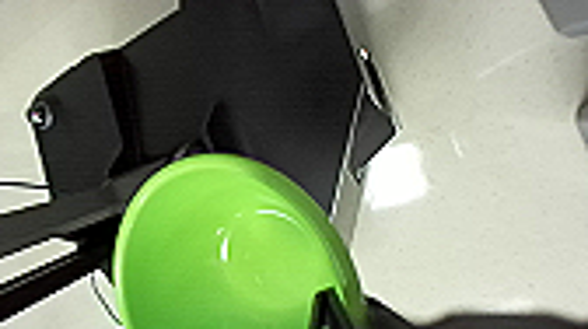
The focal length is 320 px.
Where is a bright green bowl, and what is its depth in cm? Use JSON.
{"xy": [232, 250], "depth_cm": 18.0}
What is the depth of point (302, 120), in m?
0.435
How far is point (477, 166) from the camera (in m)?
0.656
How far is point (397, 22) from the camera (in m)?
0.653
